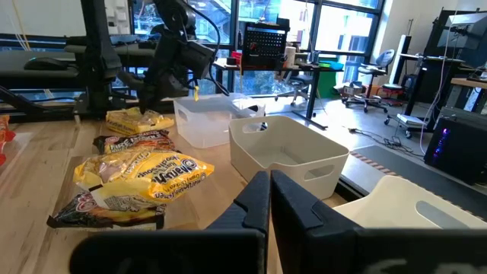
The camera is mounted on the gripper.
Question: How far to the left or right of where the gripper is pointing is the yellow packet at (135, 179)?
Answer: 13.4 cm left.

Question: is the dark Maruchan noodle packet at (81, 215) left of the jaws
Answer: Yes.

Question: Tell me whether the jaws would still fall short of the yellow packet at (135, 179) once pushed 10 cm along their axis.
Answer: Yes.

Question: In gripper-forward terms, how far away is the dark Maruchan noodle packet at (81, 215) from the tips?
Answer: Around 12.8 cm.

Question: As the gripper's camera sees it, which way, up or down, to aim at the dark Maruchan noodle packet at (81, 215)?
Answer: Down.

